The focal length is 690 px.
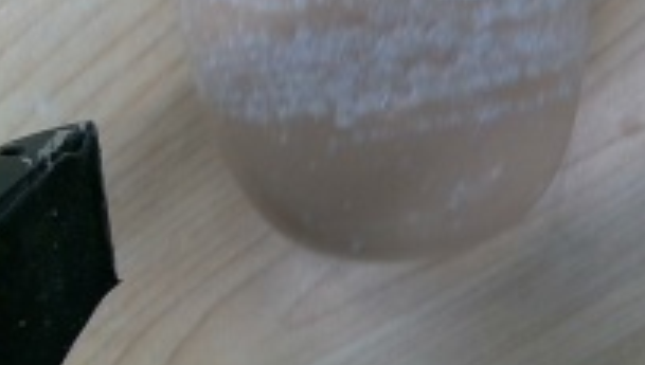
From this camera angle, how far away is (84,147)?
0.290 feet

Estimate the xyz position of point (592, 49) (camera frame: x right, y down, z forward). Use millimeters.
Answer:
(47, -23, 115)

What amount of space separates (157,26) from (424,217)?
0.054 metres

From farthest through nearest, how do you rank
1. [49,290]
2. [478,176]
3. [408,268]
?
[408,268]
[478,176]
[49,290]

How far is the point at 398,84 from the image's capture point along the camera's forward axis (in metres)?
0.095

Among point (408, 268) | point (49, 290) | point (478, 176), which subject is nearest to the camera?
point (49, 290)

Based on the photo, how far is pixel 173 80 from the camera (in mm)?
120

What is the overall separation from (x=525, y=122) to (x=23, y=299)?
0.070 m

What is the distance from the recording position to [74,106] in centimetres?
12.2

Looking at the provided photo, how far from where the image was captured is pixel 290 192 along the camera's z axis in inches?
4.14

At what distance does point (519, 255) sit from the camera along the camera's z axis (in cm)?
13.2

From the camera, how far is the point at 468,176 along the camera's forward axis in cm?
10.3

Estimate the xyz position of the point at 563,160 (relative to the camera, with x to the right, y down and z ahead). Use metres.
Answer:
(0.044, -0.004, 0.123)

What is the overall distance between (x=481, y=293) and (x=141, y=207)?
0.067 metres

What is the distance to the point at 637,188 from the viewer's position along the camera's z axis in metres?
0.126

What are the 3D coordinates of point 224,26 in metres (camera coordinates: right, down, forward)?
(-0.013, -0.021, 0.094)

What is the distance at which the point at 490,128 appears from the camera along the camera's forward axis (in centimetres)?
9.9

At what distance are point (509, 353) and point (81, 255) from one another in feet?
0.300

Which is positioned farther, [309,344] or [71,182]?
[309,344]

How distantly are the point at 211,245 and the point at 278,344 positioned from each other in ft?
0.085

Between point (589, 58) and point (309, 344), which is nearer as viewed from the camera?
point (589, 58)

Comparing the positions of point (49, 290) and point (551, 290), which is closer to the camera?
point (49, 290)
